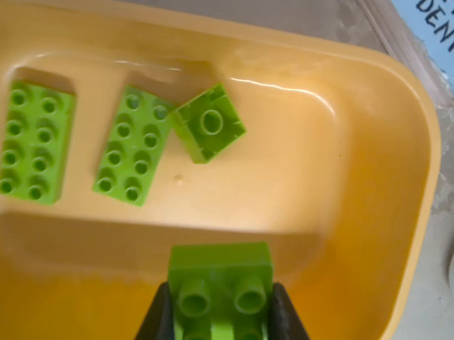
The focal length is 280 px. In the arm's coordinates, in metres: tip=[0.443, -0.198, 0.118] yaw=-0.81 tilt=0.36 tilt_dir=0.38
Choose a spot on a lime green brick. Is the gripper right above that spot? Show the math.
Lime green brick: pixel (219, 263)
Going straight down, the gripper lands at: (231, 300)
Error right in the image ≈ -0.005 m
Error up in the image ≈ 0.020 m
Image right, in the arm's axes = (cos(yaw), sin(yaw)) = (cos(-0.81), sin(-0.81)) = (0.689, -0.724)
Image up, in the arm's axes = (-sin(yaw), cos(yaw)) = (0.724, 0.689)
Move = error right × image right + error up × image up = -0.005 × (0.689, -0.724) + 0.020 × (0.724, 0.689) = (0.011, 0.017) m
New position = tip + move = (0.443, -0.198) + (0.011, 0.017) = (0.454, -0.181) m
Length of the move = √(0.011² + 0.017²) = 0.02025 m
Lined up (within 0.02 m)? 0.02025 ≥ 0.02, so no
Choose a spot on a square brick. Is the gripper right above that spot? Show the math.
Square brick: pixel (209, 121)
Going straight down, the gripper lands at: (231, 300)
Error right in the image ≈ -0.003 m
Error up in the image ≈ 0.053 m
Image right, in the arm's axes = (cos(yaw), sin(yaw)) = (cos(-0.81), sin(-0.81)) = (0.689, -0.724)
Image up, in the arm's axes = (-sin(yaw), cos(yaw)) = (0.724, 0.689)
Move = error right × image right + error up × image up = -0.003 × (0.689, -0.724) + 0.053 × (0.724, 0.689) = (0.036, 0.039) m
New position = tip + move = (0.443, -0.198) + (0.036, 0.039) = (0.479, -0.159) m
Length of the move = √(0.036² + 0.039²) = 0.053 m
Lined up (within 0.02 m)? 0.053 ≥ 0.02, so no
